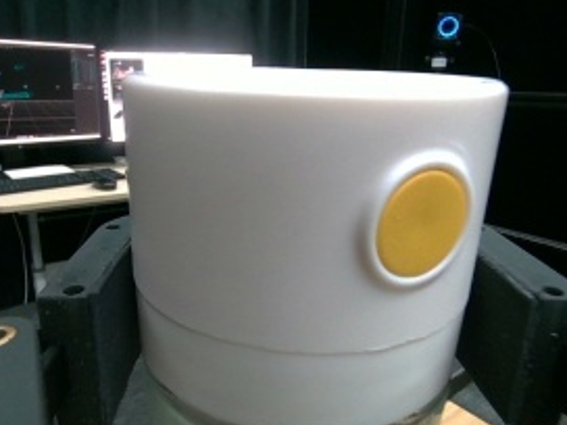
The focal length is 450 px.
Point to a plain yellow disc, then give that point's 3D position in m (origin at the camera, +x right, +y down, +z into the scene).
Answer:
(422, 221), at (0.019, 0.001, 0.063)

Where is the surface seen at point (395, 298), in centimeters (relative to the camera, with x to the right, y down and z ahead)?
(1.6, 1.2, 6.6)

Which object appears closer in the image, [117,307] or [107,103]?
[117,307]

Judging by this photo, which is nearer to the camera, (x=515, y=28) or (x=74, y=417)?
(x=74, y=417)

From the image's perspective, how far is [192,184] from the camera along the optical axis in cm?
6.1

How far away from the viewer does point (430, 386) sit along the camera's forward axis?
0.252 ft

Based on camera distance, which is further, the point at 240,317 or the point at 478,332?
the point at 478,332

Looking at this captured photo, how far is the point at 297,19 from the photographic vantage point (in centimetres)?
214.2

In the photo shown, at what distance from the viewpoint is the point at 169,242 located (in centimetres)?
6.6

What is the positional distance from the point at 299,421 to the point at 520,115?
132.4cm

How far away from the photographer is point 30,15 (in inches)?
60.33

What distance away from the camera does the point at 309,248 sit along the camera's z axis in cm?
6.1

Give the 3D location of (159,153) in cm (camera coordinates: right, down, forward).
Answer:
(-1.8, -0.8, 6.3)

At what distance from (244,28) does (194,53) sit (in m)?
0.283

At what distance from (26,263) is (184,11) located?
122.4 cm

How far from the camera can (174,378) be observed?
7.4 cm

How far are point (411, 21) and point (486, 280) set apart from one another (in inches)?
57.63

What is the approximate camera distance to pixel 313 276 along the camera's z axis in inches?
2.43
